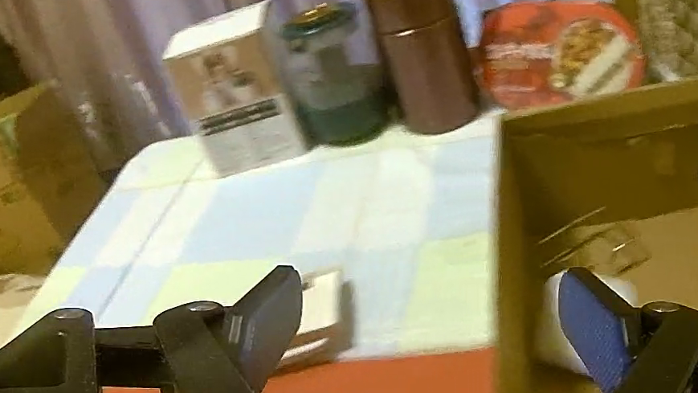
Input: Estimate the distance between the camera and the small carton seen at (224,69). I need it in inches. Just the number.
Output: 27.6
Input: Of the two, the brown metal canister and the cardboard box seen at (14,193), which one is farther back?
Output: cardboard box
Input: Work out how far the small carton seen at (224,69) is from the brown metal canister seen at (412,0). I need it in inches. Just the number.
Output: 9.6
